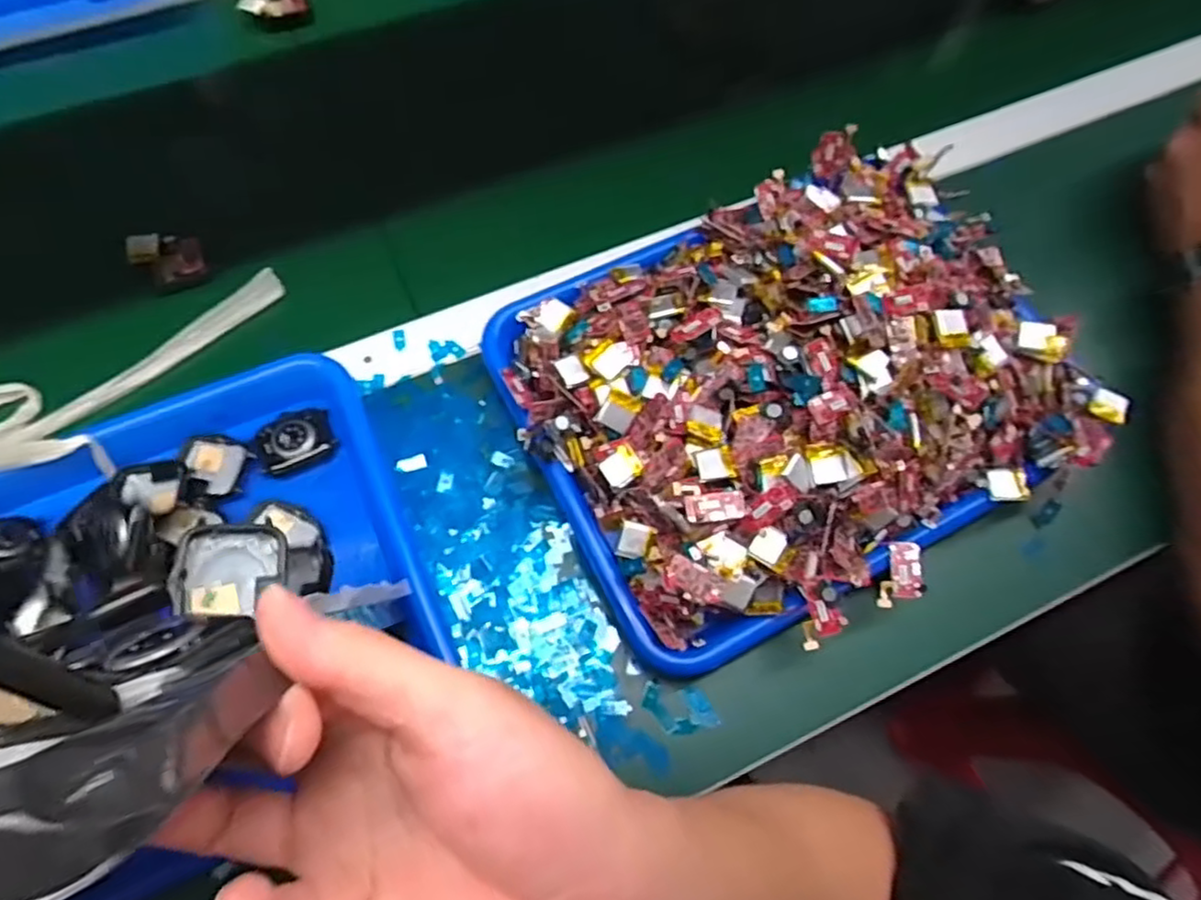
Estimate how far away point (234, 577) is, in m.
0.256
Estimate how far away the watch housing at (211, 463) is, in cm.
40.8
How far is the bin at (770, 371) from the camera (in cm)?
41.1
